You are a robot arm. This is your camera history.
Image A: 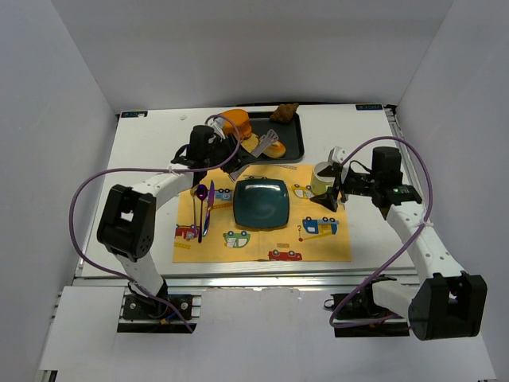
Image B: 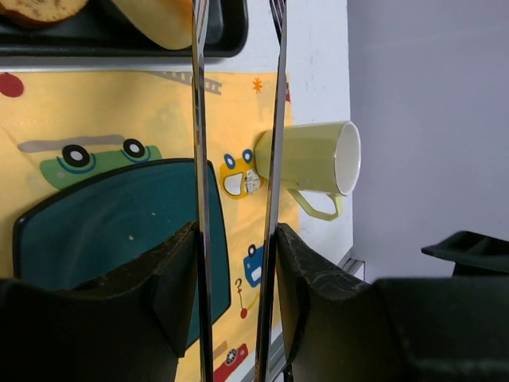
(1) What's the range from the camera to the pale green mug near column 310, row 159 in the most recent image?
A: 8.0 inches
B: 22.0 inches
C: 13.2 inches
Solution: C
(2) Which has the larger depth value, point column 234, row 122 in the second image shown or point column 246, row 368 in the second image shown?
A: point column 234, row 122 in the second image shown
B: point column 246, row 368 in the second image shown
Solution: B
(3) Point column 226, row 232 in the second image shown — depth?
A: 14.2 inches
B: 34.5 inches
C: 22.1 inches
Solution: A
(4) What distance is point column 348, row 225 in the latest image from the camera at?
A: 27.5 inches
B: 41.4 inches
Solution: A
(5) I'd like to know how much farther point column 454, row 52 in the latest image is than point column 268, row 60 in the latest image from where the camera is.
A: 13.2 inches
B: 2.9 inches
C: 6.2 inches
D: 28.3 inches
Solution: C
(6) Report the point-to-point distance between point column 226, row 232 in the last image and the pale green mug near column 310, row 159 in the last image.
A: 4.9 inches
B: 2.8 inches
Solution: A
